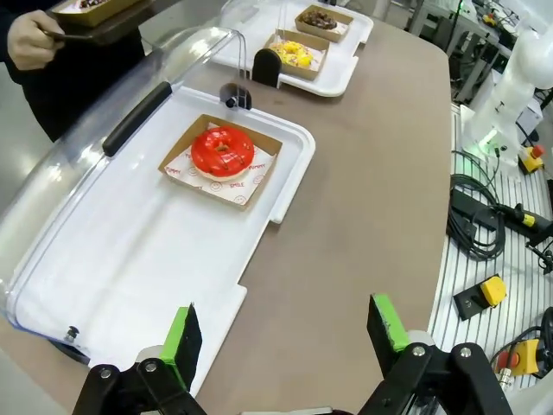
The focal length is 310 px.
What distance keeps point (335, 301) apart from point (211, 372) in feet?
0.600

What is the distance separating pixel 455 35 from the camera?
1681mm

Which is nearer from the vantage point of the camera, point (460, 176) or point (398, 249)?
point (398, 249)

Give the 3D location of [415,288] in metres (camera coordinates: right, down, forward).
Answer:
(0.204, 0.113, 0.416)

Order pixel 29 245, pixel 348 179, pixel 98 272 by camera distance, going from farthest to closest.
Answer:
pixel 348 179 > pixel 98 272 > pixel 29 245

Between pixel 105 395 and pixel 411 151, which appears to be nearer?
pixel 105 395

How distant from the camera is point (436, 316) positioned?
0.543 metres

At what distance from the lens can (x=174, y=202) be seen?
0.431 metres

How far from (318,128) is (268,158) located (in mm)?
126

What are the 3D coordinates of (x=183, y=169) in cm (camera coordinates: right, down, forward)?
(-13.8, -6.3, 45.3)

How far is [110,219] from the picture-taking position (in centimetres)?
40.7

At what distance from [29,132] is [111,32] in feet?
6.310

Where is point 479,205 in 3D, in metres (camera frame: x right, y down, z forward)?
(0.519, -0.015, 0.680)

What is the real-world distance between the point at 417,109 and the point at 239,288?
0.540 m

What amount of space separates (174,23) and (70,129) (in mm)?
2471

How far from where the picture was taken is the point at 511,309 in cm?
56.3

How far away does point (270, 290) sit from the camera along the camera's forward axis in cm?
39.3

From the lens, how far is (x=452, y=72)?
79.24 inches

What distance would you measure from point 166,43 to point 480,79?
244.0 centimetres

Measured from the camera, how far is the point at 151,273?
0.376 meters

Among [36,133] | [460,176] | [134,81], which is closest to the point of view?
[134,81]

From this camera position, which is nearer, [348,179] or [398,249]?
[398,249]

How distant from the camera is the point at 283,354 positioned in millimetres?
355
